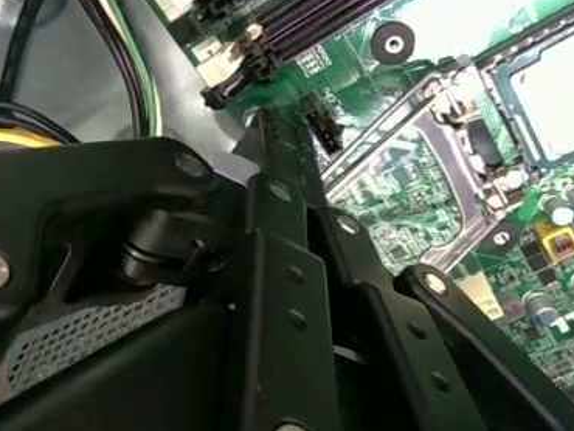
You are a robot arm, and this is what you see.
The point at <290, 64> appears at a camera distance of 17.0 centimetres.
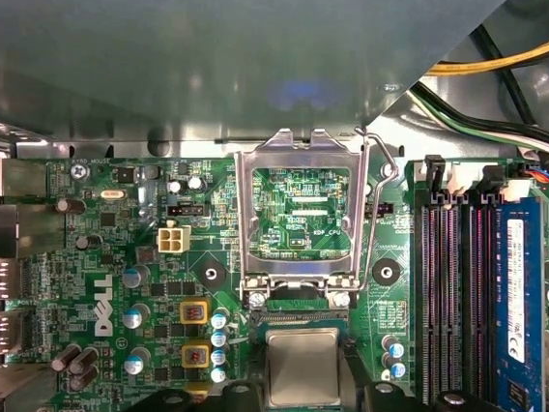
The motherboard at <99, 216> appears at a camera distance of 16.5 centimetres.
